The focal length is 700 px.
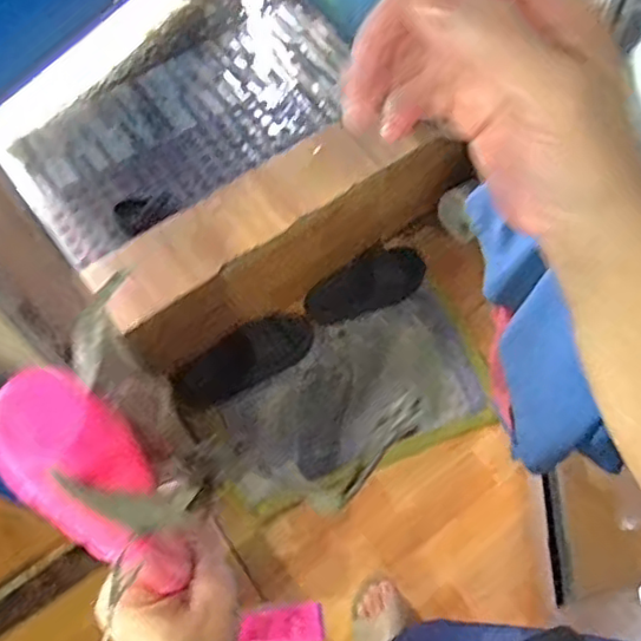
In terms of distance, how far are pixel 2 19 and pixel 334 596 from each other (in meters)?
1.59

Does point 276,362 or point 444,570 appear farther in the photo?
point 276,362

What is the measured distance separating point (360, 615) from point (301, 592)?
4.77 inches

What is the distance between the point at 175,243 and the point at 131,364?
1.629 feet

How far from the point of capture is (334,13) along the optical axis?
72.83 inches

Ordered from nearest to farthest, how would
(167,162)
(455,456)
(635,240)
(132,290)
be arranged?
(635,240), (132,290), (455,456), (167,162)

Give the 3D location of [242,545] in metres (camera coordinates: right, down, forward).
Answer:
(-0.138, 0.405, 1.298)

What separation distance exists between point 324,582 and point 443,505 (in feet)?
0.89

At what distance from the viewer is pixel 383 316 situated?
5.102ft

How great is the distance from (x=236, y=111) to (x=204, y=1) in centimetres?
50.1

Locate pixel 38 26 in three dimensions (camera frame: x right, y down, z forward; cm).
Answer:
(-75.7, -79.2, 189.4)

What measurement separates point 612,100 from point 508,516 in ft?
4.18

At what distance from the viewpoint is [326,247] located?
5.016 feet

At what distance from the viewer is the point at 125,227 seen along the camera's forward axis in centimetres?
161.7

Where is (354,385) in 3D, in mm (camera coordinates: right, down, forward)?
(74, 136, 1485)

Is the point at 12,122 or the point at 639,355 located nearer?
the point at 639,355

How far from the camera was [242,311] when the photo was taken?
1508 mm

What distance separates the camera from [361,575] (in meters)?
1.31

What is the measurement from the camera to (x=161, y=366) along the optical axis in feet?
4.73

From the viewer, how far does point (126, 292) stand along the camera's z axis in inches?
49.92

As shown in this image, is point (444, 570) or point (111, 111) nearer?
point (444, 570)

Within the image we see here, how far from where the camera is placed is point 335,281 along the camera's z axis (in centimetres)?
155.2

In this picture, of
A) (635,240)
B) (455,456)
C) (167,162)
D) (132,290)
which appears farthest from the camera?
(167,162)
